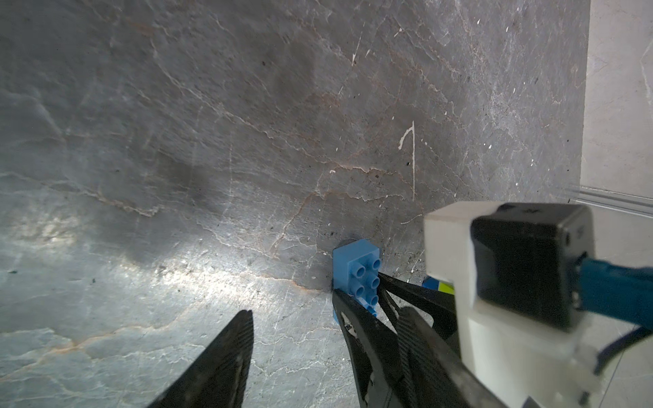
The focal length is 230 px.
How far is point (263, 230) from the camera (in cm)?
14.1
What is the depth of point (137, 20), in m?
0.089
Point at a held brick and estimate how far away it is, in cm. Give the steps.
Pixel: (360, 275)
Endpoints: (333, 275), (378, 278)
Size in pixels = √((378 - 333)² + (278 - 275)²) = 45 px
Actual size ≈ 3.6 cm
Distance = focal length × actual size / size in pixels = 230 × 3.6 / 45 = 18.4 cm
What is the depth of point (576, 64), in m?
0.381
